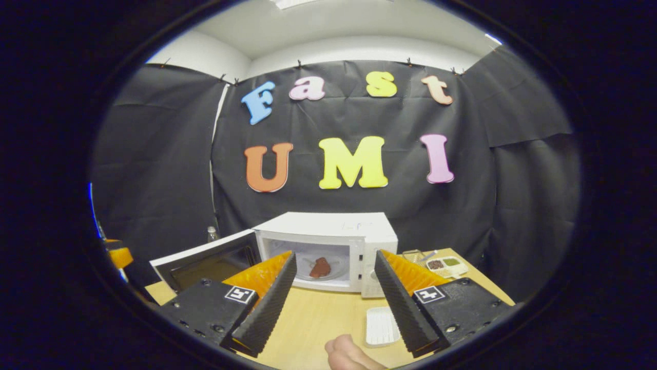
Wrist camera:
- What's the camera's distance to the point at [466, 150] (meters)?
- roughly 0.67 m
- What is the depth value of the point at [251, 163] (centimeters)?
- roughly 82 cm
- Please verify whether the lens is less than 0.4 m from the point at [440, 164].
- no
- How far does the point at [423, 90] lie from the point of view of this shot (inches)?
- roughly 28 in
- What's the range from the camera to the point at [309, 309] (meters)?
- roughly 0.35 m
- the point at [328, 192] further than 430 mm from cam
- yes
